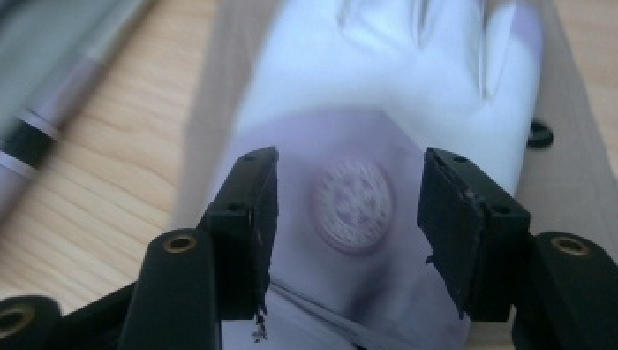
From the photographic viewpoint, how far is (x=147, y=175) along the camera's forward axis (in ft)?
0.593

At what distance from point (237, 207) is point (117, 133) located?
0.145m

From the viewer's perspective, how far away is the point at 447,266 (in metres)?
0.084

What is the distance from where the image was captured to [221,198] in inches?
3.01

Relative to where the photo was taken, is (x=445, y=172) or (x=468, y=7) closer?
(x=445, y=172)

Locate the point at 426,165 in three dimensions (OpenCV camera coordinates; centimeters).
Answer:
(2.9, -0.2, 9.5)

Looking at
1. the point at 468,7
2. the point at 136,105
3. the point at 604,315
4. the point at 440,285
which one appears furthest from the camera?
the point at 136,105

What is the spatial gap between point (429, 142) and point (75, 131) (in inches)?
6.80

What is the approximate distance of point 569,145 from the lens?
0.550 ft

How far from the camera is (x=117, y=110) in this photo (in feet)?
0.645

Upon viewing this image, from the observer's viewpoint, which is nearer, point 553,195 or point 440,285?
point 440,285

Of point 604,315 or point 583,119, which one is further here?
point 583,119

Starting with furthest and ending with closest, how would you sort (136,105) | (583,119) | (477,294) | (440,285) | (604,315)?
(136,105) → (583,119) → (440,285) → (477,294) → (604,315)

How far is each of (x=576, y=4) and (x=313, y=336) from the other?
0.211 meters

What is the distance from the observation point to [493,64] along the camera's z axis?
5.60 inches

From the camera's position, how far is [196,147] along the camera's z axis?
184mm

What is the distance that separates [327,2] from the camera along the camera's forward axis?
0.147 meters

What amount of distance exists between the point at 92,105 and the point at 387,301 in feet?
0.577

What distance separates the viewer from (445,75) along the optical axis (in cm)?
13.4

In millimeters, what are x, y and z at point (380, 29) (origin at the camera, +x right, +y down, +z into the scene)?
(26, -53, 137)

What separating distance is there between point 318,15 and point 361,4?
17 millimetres

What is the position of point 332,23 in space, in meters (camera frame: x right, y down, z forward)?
(0.009, -0.057, 0.142)

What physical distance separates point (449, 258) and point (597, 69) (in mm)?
161
